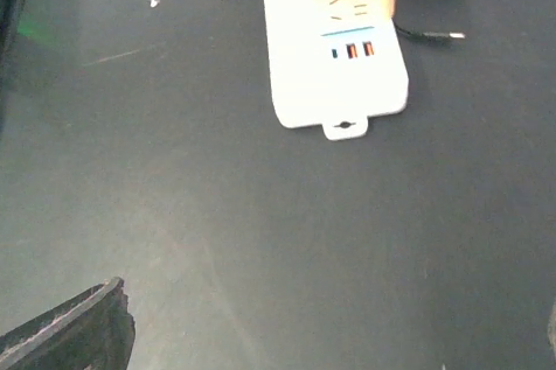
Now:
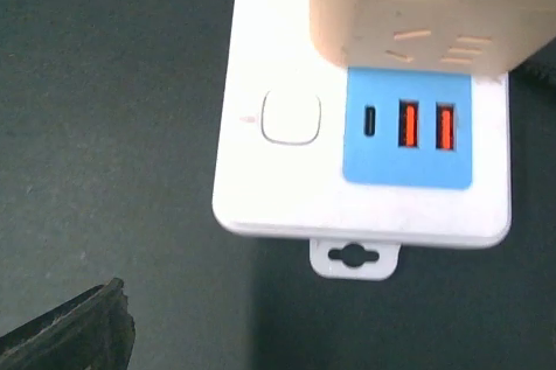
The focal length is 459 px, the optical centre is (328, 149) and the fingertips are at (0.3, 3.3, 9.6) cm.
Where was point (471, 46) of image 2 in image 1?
[362, 3]
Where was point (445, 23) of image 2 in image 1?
out of view
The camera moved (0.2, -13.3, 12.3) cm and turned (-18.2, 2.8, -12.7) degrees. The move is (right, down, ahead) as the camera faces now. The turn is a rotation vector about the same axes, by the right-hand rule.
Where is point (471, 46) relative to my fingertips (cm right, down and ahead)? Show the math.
Same point in image 1: (362, 3)
Lens distortion: small
Corrected for the turn = (362, 3) rotated by (18.2, -2.8, 12.7) degrees = (398, -169)
Disparity in y = -169 - 46 = -215 px
Pixels from centre = -169 - 149 = -318 px
Depth = (focal length * move down - pixels from centre * move ahead) / disparity = (459 * (-13.3) - (-318) * 12.3) / (-215) = (-6104.7 - (-3911.4)) / (-215) = -2193.3 / (-215) = 10.2 cm
Right of the camera = (x - centre x) * depth / focal length = (471 - 328) * 10.2 / 459 = 3.2 cm
Down from the camera = (y - centre y) * depth / focal length = (46 - 149) * 10.2 / 459 = -2.3 cm
From the fingertips = (right, down, depth) - fingertips = (3.2, -2.3, 10.2) - (0.3, 3.3, 9.6) = (2.9, -5.6, 0.6) cm
Between the fingers? no
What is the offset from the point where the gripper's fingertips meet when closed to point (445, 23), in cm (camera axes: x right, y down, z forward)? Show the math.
Same point in image 1: out of view, so can't triangulate
Depth ~ 9.2 cm
Right of the camera = (x - centre x) * depth / focal length = (445 - 328) * 9.2 / 459 = 2.3 cm
Down from the camera = (y - centre y) * depth / focal length = (23 - 149) * 9.2 / 459 = -2.5 cm
From the fingertips = (right, down, depth) - fingertips = (2.3, -2.5, 9.2) - (0.3, 3.3, 9.6) = (2.0, -5.8, -0.4) cm
Between the fingers? no
